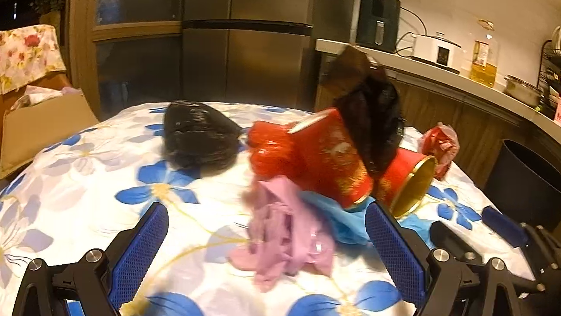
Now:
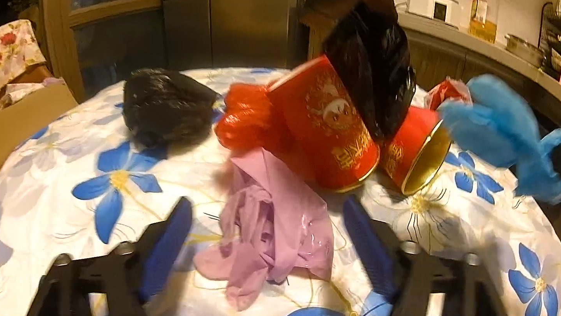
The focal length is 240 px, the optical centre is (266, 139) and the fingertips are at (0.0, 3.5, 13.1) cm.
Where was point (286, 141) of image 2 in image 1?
[301, 171]
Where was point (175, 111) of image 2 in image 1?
[213, 140]
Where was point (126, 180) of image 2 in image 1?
[167, 192]
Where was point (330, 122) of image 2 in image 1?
[337, 159]
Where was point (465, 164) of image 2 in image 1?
[449, 197]
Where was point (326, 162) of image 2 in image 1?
[331, 188]
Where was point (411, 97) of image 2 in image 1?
[399, 141]
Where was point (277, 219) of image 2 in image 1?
[295, 227]
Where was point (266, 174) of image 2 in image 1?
[287, 194]
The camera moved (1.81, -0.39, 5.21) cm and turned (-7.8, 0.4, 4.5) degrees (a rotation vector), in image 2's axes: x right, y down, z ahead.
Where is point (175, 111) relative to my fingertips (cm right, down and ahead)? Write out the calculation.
Same point in image 1: (213, 140)
Lens distortion: too large to triangulate
Estimated depth ≈ 18.8 cm
Right of the camera ≈ -7.5 cm
Down from the camera ≈ -2.3 cm
From the fingertips = (right, down, depth) - fingertips = (-7.5, -2.3, 18.8) - (0.0, 3.5, 13.1) = (-7.5, -5.8, 5.7) cm
Would closing now pinch that exact spot? no
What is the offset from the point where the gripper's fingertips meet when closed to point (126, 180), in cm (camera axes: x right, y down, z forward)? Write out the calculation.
Same point in image 1: (167, 192)
Lens distortion: too large to triangulate
Estimated depth ≈ 16.9 cm
Right of the camera ≈ -11.4 cm
Down from the camera ≈ 3.4 cm
From the fingertips = (right, down, depth) - fingertips = (-11.4, 3.4, 16.9) - (0.0, 3.5, 13.1) = (-11.4, -0.1, 3.8) cm
Would closing now pinch that exact spot? no
